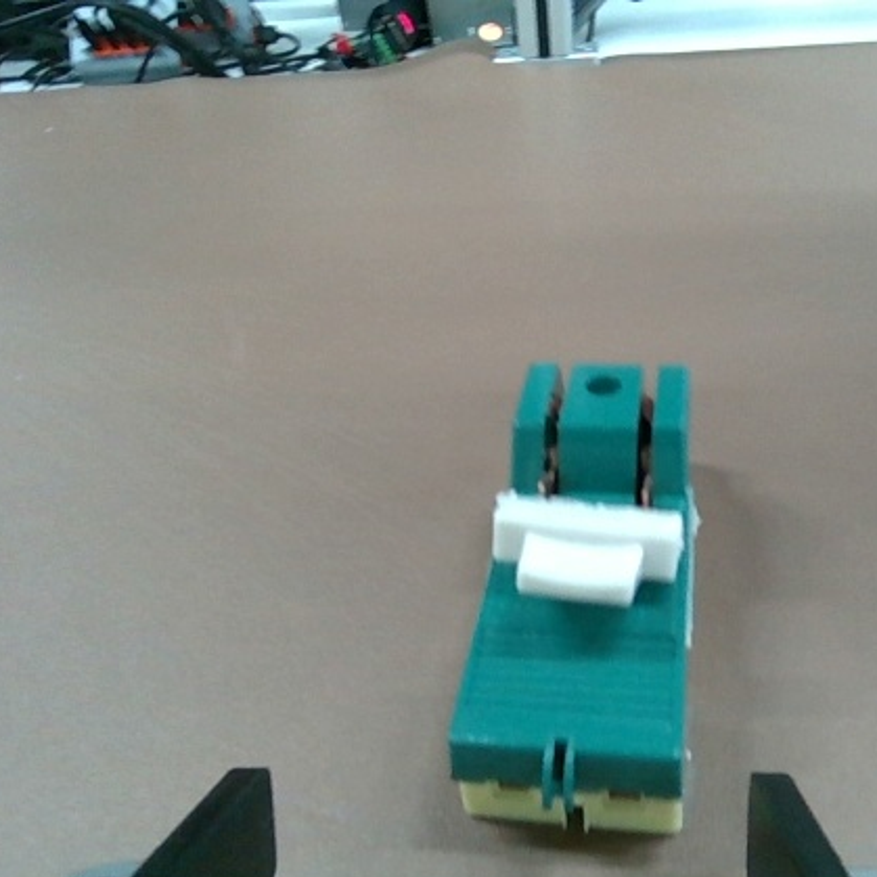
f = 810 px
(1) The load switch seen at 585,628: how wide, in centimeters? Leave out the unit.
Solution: 4.4
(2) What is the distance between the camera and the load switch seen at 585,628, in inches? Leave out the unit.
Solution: 6.5
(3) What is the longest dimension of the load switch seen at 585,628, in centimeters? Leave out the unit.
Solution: 10.8
